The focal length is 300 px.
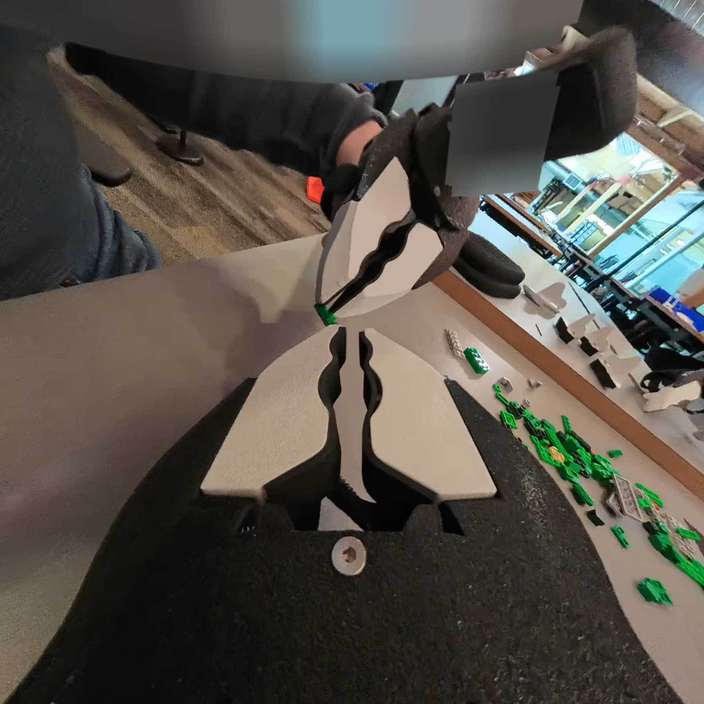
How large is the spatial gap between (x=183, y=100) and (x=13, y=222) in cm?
16.3

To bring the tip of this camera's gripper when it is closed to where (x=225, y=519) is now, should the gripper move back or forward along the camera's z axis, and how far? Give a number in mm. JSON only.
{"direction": "back", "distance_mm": 86}

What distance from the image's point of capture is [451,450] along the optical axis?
0.236ft

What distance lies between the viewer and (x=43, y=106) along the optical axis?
0.497 ft

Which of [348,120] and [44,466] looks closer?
[44,466]

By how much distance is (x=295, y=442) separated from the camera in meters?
0.074

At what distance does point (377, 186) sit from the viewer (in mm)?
160

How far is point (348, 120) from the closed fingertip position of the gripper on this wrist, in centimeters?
17.8

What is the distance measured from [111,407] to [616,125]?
0.860 ft

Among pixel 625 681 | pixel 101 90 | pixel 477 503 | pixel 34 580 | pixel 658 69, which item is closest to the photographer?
pixel 625 681

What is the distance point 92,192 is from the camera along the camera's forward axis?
0.258 metres

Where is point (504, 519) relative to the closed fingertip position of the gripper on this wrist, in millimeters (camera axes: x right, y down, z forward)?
(30, 43, -85)

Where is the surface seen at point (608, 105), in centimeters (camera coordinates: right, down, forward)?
(11.1, -10.7, 12.8)

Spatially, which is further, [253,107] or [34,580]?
[253,107]

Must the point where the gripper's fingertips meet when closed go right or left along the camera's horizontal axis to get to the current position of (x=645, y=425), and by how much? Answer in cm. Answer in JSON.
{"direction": "right", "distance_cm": 42.9}

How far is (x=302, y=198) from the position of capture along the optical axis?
232.4cm

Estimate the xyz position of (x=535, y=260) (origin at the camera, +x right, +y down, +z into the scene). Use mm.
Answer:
(705, -353, 1135)

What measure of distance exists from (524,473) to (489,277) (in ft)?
1.500

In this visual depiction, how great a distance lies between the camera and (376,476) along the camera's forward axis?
0.232 feet

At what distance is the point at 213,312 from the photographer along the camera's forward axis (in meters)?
0.204

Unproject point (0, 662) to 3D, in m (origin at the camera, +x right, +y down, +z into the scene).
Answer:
(-0.097, 0.086, 0.081)

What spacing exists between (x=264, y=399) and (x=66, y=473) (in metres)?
0.094

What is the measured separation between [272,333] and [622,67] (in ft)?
0.728

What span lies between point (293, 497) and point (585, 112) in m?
0.196

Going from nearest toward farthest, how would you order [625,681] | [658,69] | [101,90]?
[625,681] → [101,90] → [658,69]

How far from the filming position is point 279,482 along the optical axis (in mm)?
65
